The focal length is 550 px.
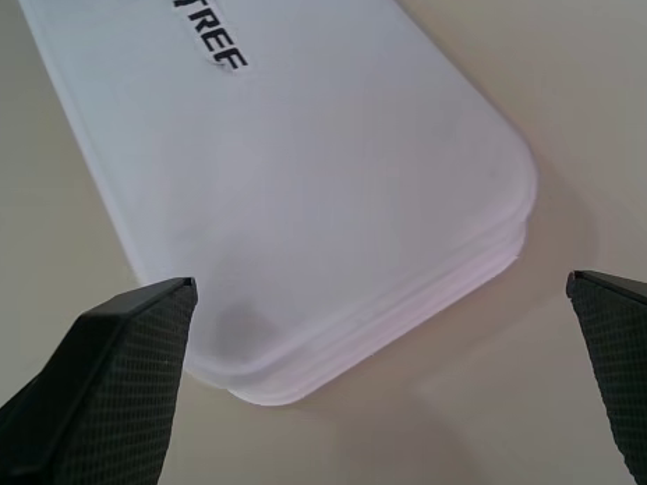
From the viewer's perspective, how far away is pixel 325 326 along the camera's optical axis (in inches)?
4.36

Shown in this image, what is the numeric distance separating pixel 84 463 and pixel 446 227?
81mm

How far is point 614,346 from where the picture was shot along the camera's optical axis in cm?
8.6

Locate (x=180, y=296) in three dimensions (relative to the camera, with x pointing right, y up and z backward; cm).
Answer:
(-2.5, -0.9, -9.7)

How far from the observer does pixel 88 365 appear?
65mm

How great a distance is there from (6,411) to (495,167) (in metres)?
0.101

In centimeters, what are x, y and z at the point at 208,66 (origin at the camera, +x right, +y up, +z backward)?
(-3.1, 4.7, -14.8)

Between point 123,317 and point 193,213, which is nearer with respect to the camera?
point 123,317

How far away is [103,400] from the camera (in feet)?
0.212

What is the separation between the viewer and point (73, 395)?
0.202 feet

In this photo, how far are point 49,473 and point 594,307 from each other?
0.275ft

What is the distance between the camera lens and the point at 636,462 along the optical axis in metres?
0.079

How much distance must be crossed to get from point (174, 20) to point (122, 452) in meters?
0.128

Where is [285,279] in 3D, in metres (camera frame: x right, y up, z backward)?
(-0.008, -0.008, -0.116)

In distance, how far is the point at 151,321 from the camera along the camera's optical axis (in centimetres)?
8.0

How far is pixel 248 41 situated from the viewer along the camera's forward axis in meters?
0.151

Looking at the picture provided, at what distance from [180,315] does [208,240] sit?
30 mm

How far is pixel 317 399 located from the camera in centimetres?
14.3
